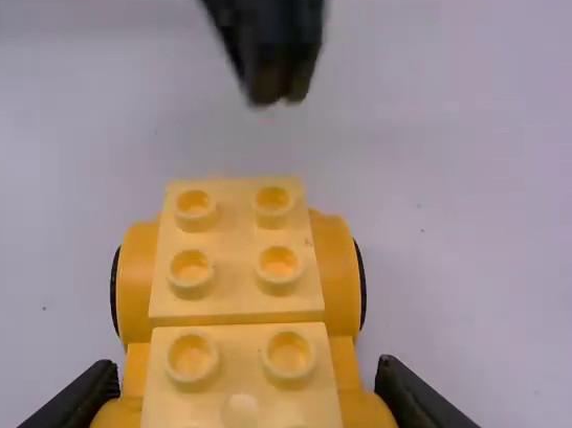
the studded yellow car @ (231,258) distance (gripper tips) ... 3cm
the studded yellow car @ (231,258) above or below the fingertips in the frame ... above
